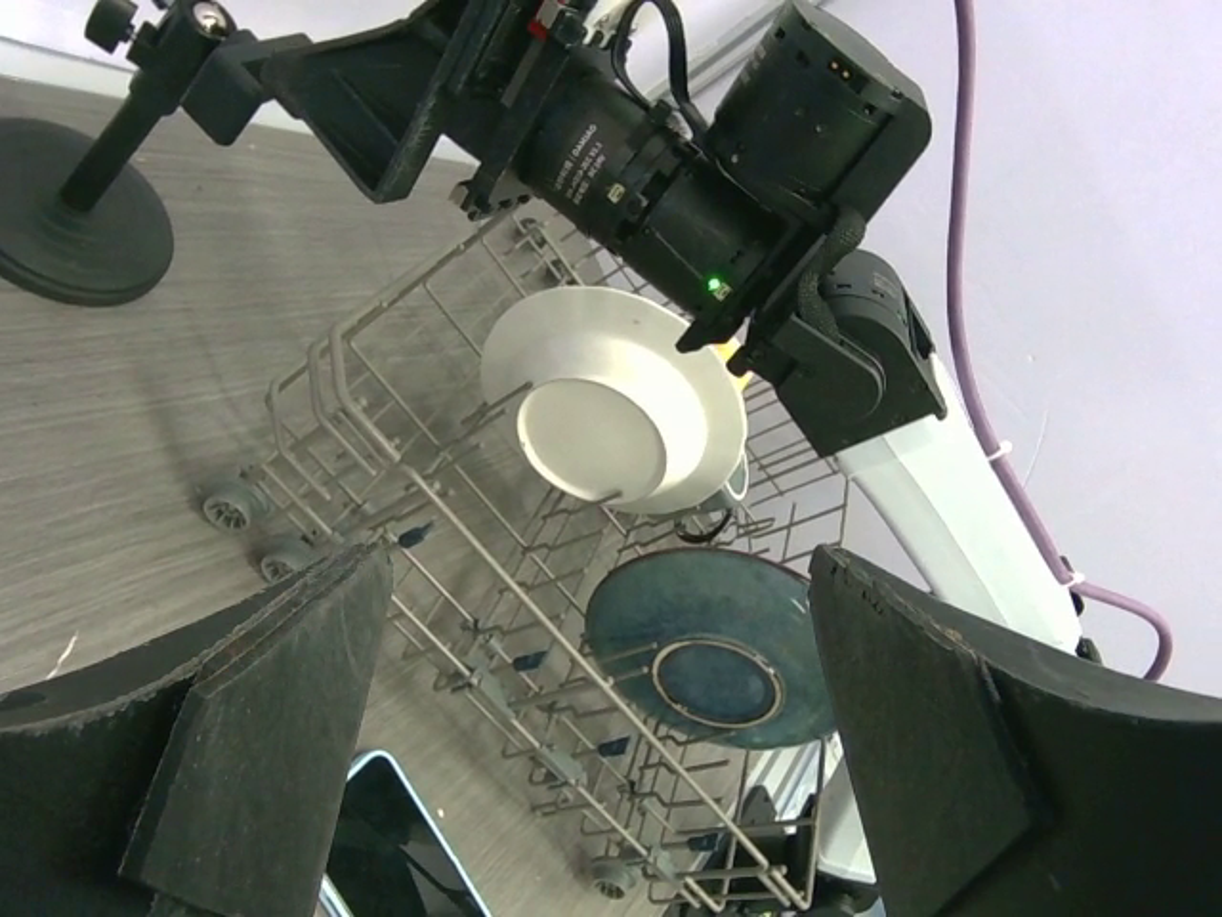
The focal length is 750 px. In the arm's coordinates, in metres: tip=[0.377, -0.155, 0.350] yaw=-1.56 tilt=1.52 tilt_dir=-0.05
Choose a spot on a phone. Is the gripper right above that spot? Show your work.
Phone: pixel (392, 868)
Going straight down, the gripper lands at: (34, 792)
Gap right in the picture ≈ 0.188 m
Gap up in the picture ≈ -0.015 m
Picture right, in the arm's axes = (cos(yaw), sin(yaw)) = (cos(-1.56), sin(-1.56)) = (0.011, -1.000)
Picture up, in the arm's axes = (-sin(yaw), cos(yaw)) = (1.000, 0.011)
Move = gap right * picture right + gap up * picture up = 0.188 * (0.011, -1.000) + (-0.015) * (1.000, 0.011) = (-0.013, -0.188) m
Target = tip + move = (0.377, -0.155) + (-0.013, -0.188) = (0.364, -0.343) m
Length of the move = sqrt((-0.013)^2 + (-0.188)^2) = 0.188 m
Lined up (within 0.02 m)? 0.188 >= 0.02, so no
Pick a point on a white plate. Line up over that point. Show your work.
White plate: pixel (600, 335)
Going straight down, the gripper lands at: (34, 792)
Gap right in the picture ≈ 0.170 m
Gap up in the picture ≈ 0.285 m
Picture right, in the arm's axes = (cos(yaw), sin(yaw)) = (cos(-1.56), sin(-1.56)) = (0.011, -1.000)
Picture up, in the arm's axes = (-sin(yaw), cos(yaw)) = (1.000, 0.011)
Move = gap right * picture right + gap up * picture up = 0.170 * (0.011, -1.000) + 0.285 * (1.000, 0.011) = (0.287, -0.167) m
Target = tip + move = (0.377, -0.155) + (0.287, -0.167) = (0.664, -0.322) m
Length of the move = sqrt(0.287^2 + (-0.167)^2) = 0.332 m
Lined up already (within 0.02 m)? 0.332 >= 0.02, so no
